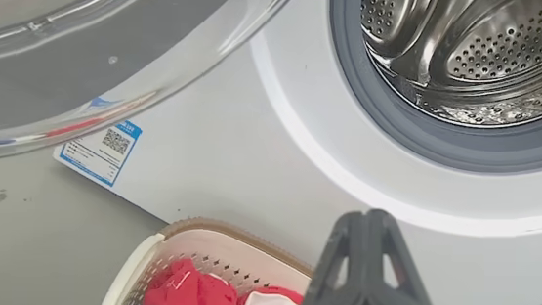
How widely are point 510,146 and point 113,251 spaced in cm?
49.2

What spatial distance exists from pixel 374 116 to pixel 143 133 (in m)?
0.27

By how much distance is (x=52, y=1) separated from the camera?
300 millimetres

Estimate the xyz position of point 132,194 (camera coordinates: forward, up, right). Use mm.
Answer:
(660, -54, -171)

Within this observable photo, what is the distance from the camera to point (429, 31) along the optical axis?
83.6 cm

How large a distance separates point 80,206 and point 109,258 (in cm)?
8.1

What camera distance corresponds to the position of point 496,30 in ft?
2.55

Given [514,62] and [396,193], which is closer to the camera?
[396,193]

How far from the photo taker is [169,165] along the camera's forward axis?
0.61 m

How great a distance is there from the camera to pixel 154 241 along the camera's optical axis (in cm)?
48.1

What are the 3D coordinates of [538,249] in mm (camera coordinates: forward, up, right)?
(524, -117, 321)

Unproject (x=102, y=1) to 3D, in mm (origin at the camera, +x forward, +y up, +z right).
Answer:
(316, 88, -96)

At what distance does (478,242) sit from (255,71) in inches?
12.81

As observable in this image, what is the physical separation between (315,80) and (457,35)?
16.90 inches

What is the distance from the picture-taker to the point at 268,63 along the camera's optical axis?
512mm

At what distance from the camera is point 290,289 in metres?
0.57

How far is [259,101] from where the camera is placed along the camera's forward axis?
52.3 centimetres

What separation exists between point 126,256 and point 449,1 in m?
0.64

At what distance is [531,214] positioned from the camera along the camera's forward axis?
518 millimetres

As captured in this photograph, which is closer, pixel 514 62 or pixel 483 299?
pixel 483 299
